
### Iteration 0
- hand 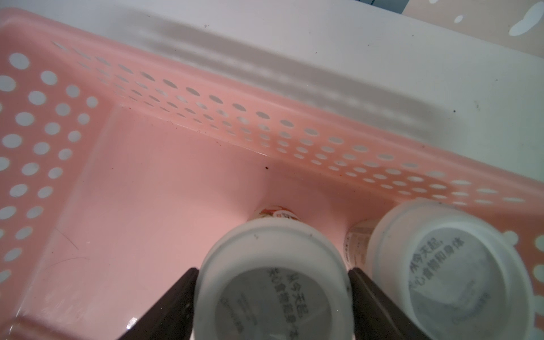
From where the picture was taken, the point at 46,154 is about 134 mm away.
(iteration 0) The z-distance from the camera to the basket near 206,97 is 118 mm.

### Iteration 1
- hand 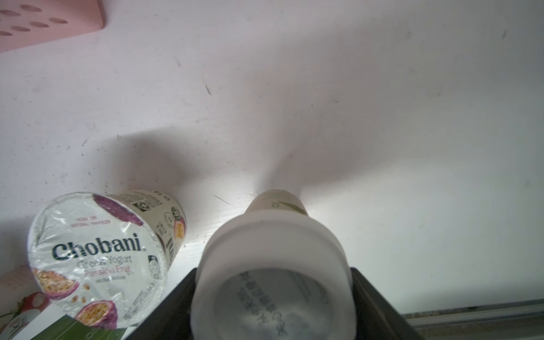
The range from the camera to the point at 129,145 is 168 mm.
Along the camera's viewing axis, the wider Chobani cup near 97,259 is 131 mm out.
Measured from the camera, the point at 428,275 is 185 mm away.

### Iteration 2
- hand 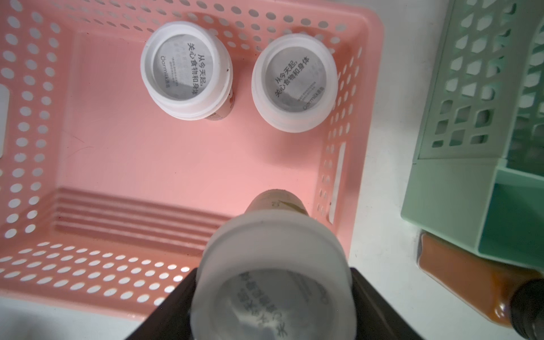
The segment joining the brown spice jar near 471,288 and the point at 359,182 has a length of 137 mm.
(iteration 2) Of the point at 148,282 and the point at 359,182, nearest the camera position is the point at 359,182.

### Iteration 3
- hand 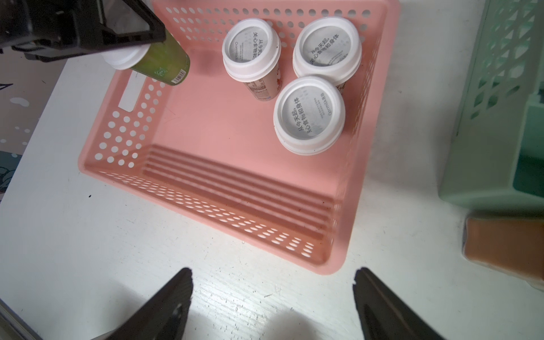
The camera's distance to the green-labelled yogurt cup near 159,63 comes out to 215 mm.
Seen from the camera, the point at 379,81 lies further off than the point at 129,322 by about 111 mm.
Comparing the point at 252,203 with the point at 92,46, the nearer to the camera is the point at 92,46.
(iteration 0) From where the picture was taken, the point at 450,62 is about 202 mm away.
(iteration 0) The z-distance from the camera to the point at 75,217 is 165 mm.
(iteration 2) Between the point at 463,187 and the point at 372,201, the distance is 84 mm.
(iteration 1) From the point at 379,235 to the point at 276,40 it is 183 mm.
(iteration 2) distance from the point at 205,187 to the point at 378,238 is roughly 219 mm
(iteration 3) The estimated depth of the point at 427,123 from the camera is 233 mm.
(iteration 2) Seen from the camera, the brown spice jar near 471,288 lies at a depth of 165 mm.
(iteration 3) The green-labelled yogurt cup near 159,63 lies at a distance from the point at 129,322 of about 232 mm.
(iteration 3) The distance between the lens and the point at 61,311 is 308 mm.
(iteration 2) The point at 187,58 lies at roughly 153 mm from the camera.
